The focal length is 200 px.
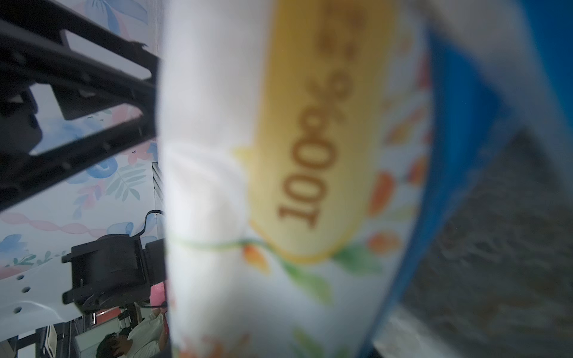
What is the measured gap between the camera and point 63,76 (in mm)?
71

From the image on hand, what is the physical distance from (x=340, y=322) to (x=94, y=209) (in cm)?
65.0

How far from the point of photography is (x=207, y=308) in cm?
7.2

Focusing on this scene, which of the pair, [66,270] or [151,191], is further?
[151,191]

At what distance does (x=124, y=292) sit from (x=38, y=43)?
0.313m

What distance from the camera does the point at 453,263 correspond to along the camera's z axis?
0.077 meters

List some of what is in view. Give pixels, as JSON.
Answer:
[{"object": "floral pack", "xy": [279, 185]}]

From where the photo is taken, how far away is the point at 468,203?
0.236ft

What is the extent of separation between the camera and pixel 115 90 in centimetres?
8.2

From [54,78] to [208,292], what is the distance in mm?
90

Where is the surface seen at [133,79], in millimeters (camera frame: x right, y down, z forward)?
(-59, -39, 85)

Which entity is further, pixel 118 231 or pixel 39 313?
pixel 118 231

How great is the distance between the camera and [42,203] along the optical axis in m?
0.444

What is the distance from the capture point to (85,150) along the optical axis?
86mm

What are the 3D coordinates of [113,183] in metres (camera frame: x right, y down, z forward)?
(-0.412, 0.010, 0.515)

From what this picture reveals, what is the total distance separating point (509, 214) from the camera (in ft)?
0.213

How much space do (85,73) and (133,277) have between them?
11.87 inches

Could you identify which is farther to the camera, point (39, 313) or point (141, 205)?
point (141, 205)
